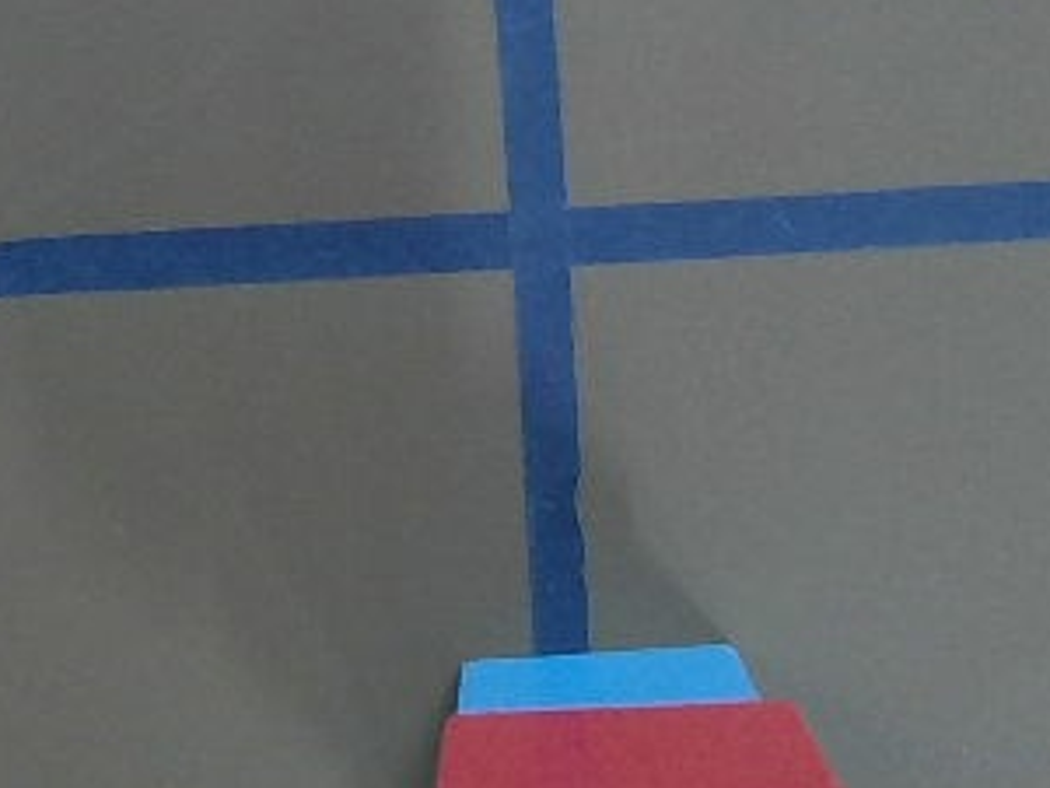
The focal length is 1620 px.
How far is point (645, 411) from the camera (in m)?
0.28
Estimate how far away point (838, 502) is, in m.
0.28
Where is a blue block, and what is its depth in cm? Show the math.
Position in the image: (698, 670)
Opposite edges: (459, 685), (745, 672)
Apparent span = √((745 − 459)² + (685 − 672)²) = 286 px
Actual span ≈ 4.8 cm
Distance = focal length × actual span / apparent span = 1620 × 4.8 / 286 = 27.2 cm
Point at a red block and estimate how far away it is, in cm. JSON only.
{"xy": [705, 768], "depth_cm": 22.3}
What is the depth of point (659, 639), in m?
0.28
